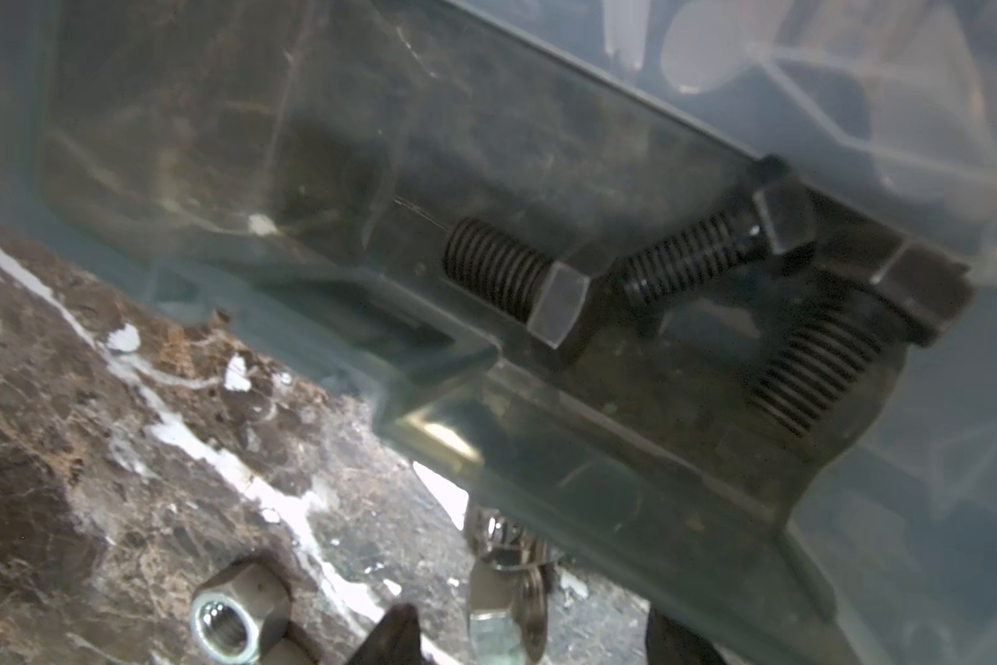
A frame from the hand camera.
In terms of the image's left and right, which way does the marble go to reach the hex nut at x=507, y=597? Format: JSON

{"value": "right"}

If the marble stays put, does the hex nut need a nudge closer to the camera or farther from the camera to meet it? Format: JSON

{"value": "farther"}

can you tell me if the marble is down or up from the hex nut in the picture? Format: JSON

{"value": "up"}

